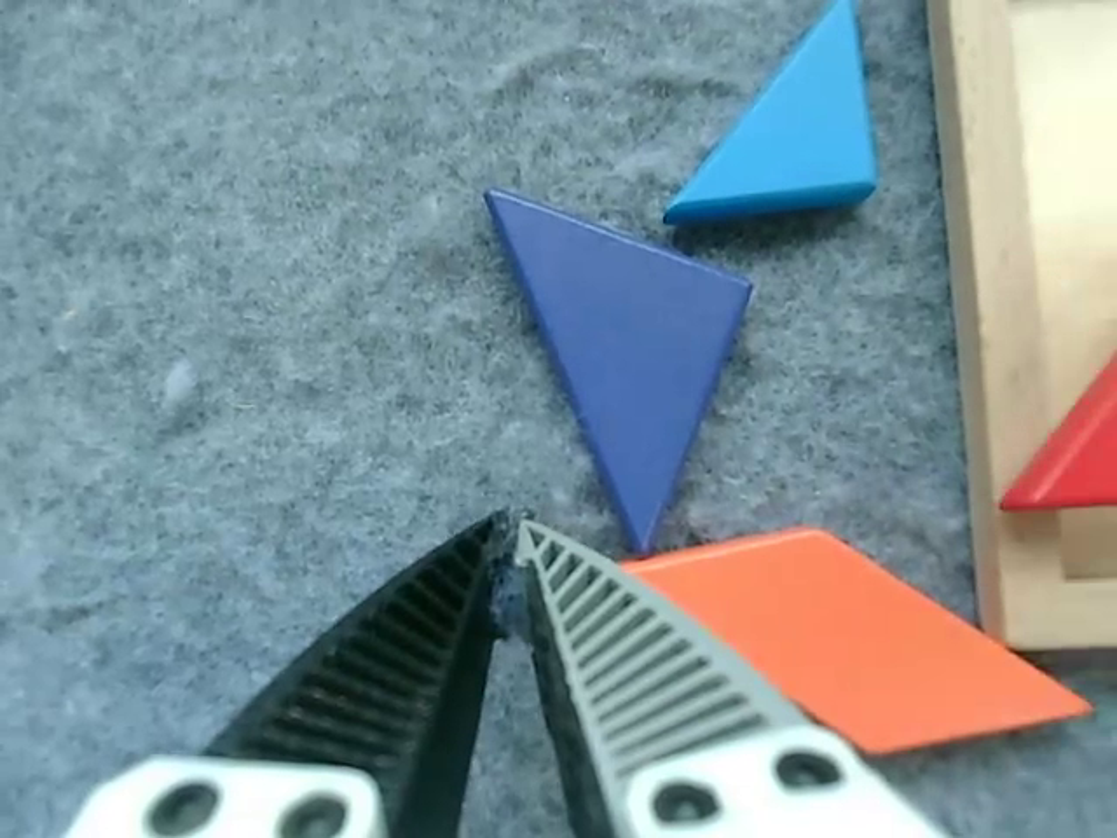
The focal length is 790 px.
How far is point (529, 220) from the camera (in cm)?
12.9
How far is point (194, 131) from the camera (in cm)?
14.5
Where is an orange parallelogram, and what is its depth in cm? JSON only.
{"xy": [856, 638], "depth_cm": 11.9}
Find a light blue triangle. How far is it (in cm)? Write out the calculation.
Location: (794, 131)
Edge pixels: (753, 106), (866, 196)
Span in the image = √((866 - 753)² + (196 - 106)²) = 144 px
Physical span ≈ 2.3 cm
Depth = focal length · physical span / span in the image = 790 · 2.3 / 144 = 12.6 cm
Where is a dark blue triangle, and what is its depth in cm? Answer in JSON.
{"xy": [629, 334], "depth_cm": 12.6}
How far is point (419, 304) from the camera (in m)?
0.140
